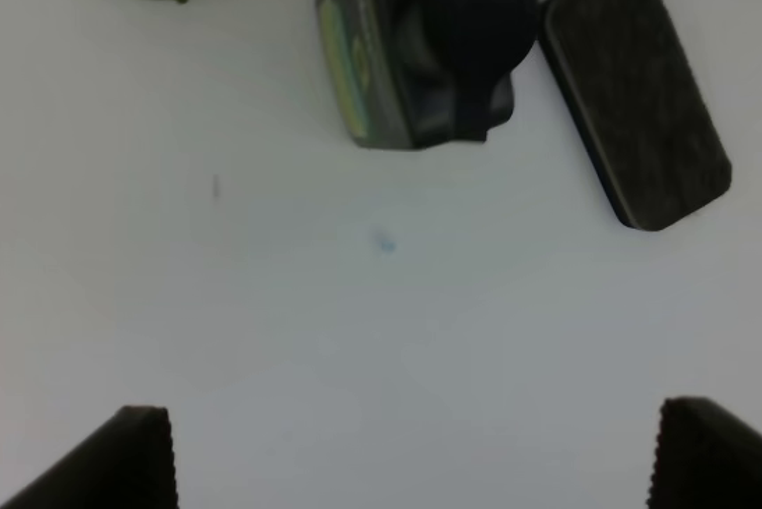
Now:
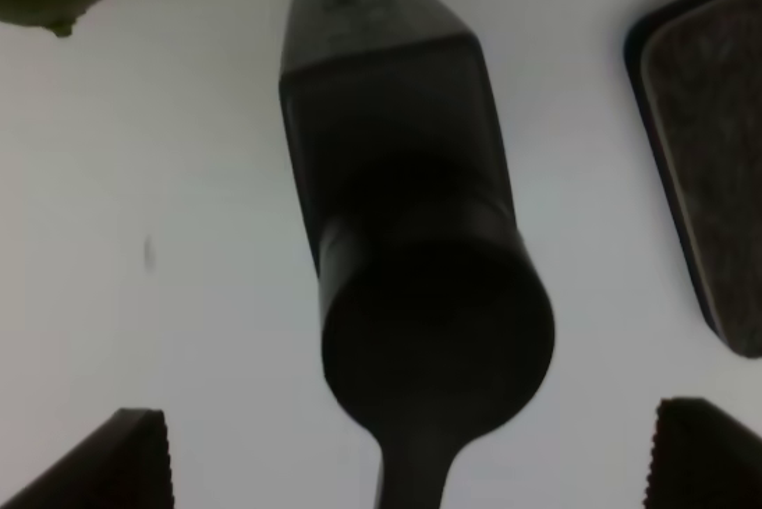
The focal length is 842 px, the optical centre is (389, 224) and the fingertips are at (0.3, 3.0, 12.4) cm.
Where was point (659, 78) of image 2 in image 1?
[559, 29]
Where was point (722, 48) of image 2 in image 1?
[594, 8]
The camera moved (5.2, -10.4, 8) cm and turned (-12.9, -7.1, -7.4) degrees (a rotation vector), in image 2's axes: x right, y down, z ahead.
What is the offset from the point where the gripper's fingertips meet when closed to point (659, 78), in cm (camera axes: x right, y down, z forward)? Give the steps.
In image 1: (559, 29)
Lens distortion: small
Without the rotation = (559, 29) rotated by (12.9, 7.1, 7.4) degrees = (730, -162)
Disparity in y = -162 - 78 = -240 px
Pixels from centre = -162 - 224 = -386 px
Depth = (focal length × move down - pixels from centre × move ahead) / disparity = (842 × (-10.4) - (-386) × 8) / (-240) = (-8756.8 - (-3088)) / (-240) = -5668.8 / (-240) = 23.6 cm
Right of the camera = (x - centre x) × depth / focal length = (659 - 389) × 23.6 / 842 = 7.6 cm
Down from the camera = (y - centre y) × depth / focal length = (78 - 224) × 23.6 / 842 = -4.1 cm
Offset = (right, down, depth) - fingertips = (7.6, -4.1, 23.6) - (0.3, 3.0, 12.4) = (7.3, -7.1, 11.2) cm
Between the fingers? no
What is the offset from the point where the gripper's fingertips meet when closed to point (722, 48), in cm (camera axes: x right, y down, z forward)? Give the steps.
In image 1: (594, 8)
Lens distortion: small
Without the rotation = (594, 8) rotated by (12.9, 7.1, 7.4) degrees = (776, -184)
Disparity in y = -184 - 48 = -232 px
Pixels from centre = -184 - 224 = -408 px
Depth = (focal length × move down - pixels from centre × move ahead) / disparity = (842 × (-10.4) - (-408) × 8) / (-232) = (-8756.8 - (-3264)) / (-232) = -5492.8 / (-232) = 23.7 cm
Right of the camera = (x - centre x) × depth / focal length = (722 - 389) × 23.7 / 842 = 9.4 cm
Down from the camera = (y - centre y) × depth / focal length = (48 - 224) × 23.7 / 842 = -5.0 cm
Offset = (right, down, depth) - fingertips = (9.4, -5.0, 23.7) - (0.3, 3.0, 12.4) = (9.1, -8.0, 11.3) cm
Between the fingers? no
